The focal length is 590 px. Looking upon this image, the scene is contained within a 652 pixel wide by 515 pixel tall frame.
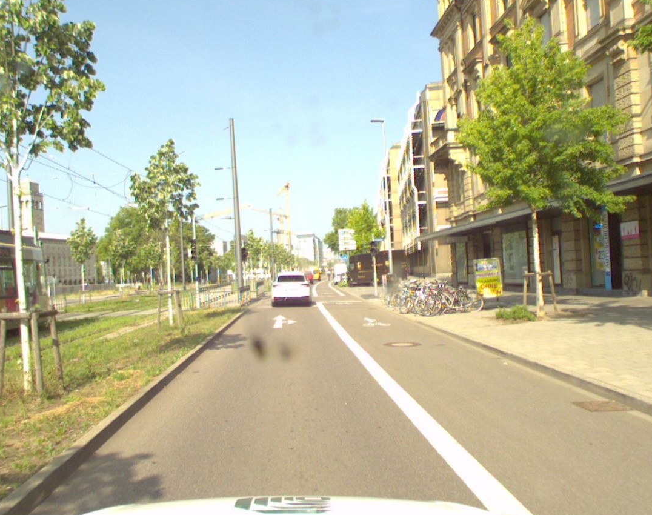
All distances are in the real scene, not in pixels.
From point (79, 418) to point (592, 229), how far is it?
21.3 m

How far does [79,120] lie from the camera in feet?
24.1

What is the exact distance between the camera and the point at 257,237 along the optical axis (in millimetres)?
50004

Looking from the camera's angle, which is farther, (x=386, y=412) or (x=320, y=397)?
(x=320, y=397)

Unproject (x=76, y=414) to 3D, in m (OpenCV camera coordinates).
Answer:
(-2.65, 1.63, 5.95)

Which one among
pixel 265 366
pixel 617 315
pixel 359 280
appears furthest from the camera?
pixel 359 280

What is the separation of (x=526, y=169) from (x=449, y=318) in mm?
4435

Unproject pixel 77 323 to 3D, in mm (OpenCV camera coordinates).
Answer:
(-9606, 2528, 21711)

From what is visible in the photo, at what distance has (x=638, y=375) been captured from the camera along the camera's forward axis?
7.61 metres

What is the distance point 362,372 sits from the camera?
29.4ft

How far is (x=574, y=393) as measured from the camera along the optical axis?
24.2 feet

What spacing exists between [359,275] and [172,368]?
45.9 metres

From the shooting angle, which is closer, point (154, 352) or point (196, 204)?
point (154, 352)

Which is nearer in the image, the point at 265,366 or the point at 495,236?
the point at 265,366

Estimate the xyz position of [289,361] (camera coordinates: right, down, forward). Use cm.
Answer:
(-67, 178, 1011)

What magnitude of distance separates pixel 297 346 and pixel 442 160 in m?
27.9

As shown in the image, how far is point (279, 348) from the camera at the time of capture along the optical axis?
1202 centimetres

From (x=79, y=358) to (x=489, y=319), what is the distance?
1011cm

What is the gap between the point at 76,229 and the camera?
39.5 m

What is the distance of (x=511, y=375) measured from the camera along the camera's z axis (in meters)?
8.59

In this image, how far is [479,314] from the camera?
1749 cm

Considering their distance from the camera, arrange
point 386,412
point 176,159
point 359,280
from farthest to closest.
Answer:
point 359,280, point 176,159, point 386,412

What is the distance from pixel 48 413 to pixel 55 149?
3348 millimetres
